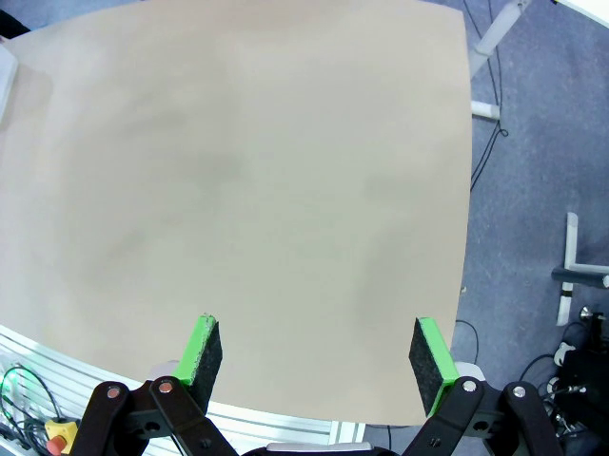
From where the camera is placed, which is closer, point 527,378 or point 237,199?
point 237,199

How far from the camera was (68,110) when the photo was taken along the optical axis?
44.8cm

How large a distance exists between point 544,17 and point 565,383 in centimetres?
178.2

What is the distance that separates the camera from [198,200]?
0.425 meters

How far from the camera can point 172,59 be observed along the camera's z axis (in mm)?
434

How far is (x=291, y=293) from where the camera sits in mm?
413

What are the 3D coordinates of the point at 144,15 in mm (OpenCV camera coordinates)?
(-264, -362, 442)

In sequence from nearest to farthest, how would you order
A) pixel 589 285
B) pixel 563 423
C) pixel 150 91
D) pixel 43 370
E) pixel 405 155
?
pixel 405 155 < pixel 150 91 < pixel 43 370 < pixel 589 285 < pixel 563 423

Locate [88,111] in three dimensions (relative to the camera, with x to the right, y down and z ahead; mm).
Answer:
(-340, -196, 444)

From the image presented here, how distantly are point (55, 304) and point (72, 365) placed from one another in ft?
0.792

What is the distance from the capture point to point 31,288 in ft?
1.464

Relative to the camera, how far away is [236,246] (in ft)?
1.377

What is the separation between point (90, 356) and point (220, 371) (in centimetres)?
21.7

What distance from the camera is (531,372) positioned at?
121.8 centimetres

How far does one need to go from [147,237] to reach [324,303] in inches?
9.79

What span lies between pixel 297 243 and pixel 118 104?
1.113 feet

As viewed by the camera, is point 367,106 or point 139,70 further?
point 139,70

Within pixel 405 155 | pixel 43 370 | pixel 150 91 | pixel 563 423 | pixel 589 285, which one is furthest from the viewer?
pixel 563 423

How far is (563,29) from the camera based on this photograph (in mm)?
1211

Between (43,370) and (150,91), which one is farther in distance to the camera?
(43,370)

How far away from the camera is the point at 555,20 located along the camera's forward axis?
1.216 metres

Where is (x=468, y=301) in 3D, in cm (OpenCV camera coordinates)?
(65.5, 26.3, 126.3)

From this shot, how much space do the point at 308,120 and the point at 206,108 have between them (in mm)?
138
